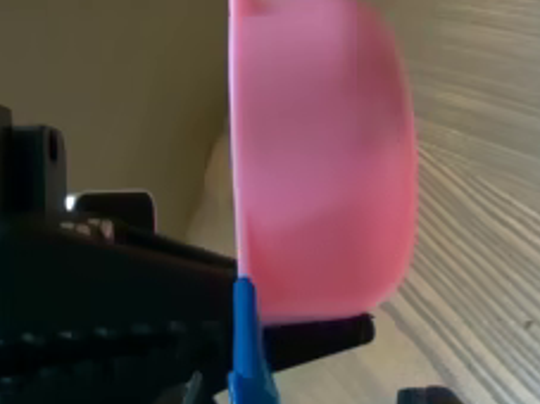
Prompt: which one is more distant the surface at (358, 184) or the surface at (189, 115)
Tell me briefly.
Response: The surface at (189, 115) is more distant.

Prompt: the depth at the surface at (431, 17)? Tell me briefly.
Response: Roughly 540 mm from the viewpoint.

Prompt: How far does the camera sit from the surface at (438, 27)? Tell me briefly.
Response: Around 529 mm.

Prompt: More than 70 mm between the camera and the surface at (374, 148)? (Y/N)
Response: Y.

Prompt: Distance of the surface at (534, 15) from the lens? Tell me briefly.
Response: Its depth is about 450 mm.

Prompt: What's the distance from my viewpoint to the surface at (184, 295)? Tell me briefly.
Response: Its depth is about 148 mm.

